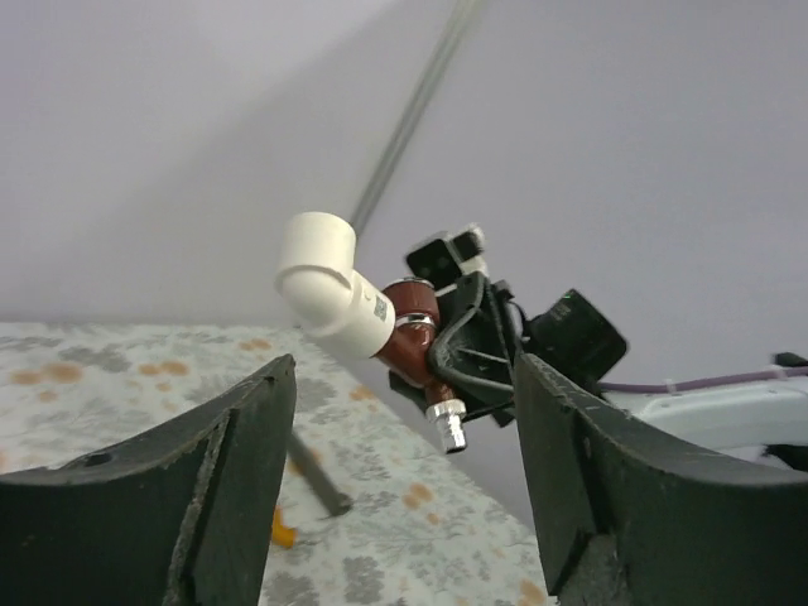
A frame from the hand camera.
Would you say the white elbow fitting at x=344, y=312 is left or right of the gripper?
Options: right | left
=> left
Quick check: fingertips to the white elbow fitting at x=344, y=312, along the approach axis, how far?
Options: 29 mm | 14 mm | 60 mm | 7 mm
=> 60 mm
